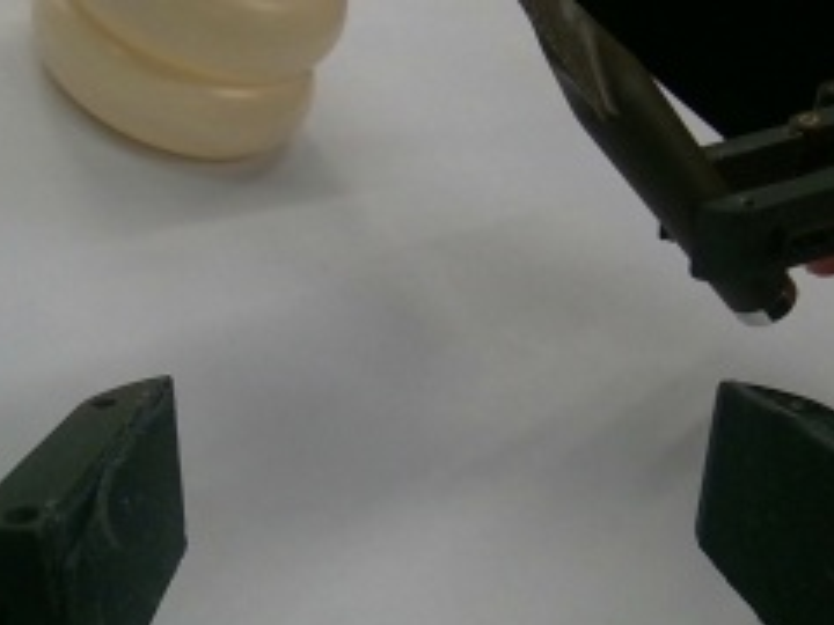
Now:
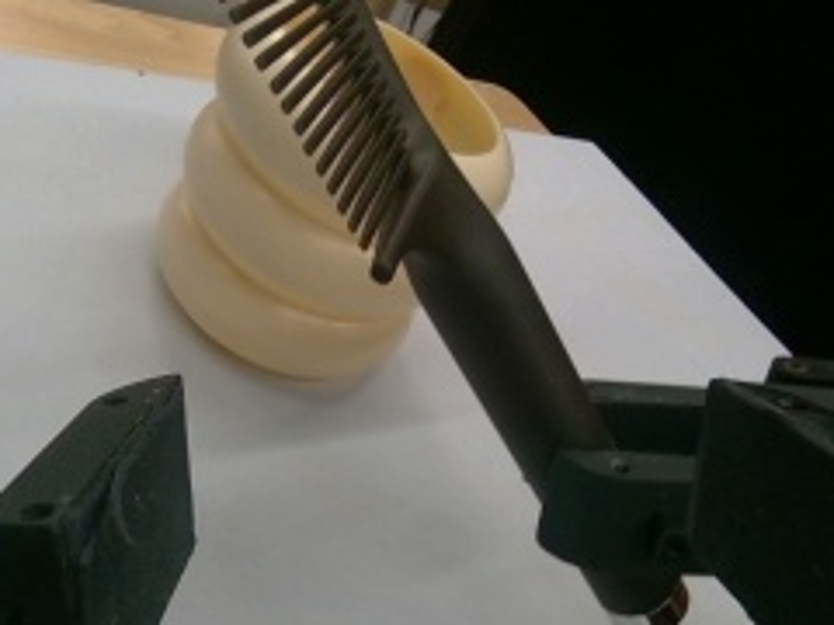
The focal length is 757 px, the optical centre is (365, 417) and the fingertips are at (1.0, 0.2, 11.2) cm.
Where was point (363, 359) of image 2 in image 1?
[284, 125]
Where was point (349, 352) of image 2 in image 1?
[270, 121]
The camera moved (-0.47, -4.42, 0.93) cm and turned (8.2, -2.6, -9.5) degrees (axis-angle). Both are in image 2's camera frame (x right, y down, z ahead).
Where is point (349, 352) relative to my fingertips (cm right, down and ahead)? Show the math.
Match in image 1: (270, 121)
Lens distortion: small
Corrected for the turn = (270, 121) rotated by (-8.2, 2.6, 9.5) degrees = (347, 232)
Disparity in y = 232 − 352 = -120 px
Pixels from centre = 232 − 417 = -185 px
Depth = (focal length × move down − pixels from centre × move ahead) ÷ disparity = (757 × (-4.42) − (-185) × 0.93) ÷ (-120) = (-3345.94 − (-172.05)) ÷ (-120) = -3173.89 ÷ (-120) = 26.4 cm
Right of the camera = (x − centre x) × depth ÷ focal length = (349 − 365) × 26.4 ÷ 757 = -0.6 cm
Down from the camera = (y − centre y) × depth ÷ focal length = (352 − 417) × 26.4 ÷ 757 = -2.3 cm
From the fingertips = (right, down, depth) − fingertips = (-0.6, -2.3, 26.4) − (1.0, 0.2, 11.2) = (-1.6, -2.5, 15.2) cm
Between the fingers? no
